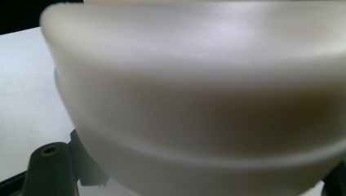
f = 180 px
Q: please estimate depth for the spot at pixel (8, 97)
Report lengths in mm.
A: About 186 mm.
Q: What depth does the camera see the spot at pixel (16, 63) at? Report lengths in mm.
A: About 238 mm.
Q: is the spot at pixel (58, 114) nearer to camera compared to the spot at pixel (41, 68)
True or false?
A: True.
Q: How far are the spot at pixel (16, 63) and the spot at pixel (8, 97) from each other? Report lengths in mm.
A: About 79 mm.
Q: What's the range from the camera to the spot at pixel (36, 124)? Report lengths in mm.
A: About 160 mm.
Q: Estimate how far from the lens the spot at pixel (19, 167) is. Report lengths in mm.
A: About 131 mm.
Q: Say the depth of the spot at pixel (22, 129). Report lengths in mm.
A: About 156 mm.
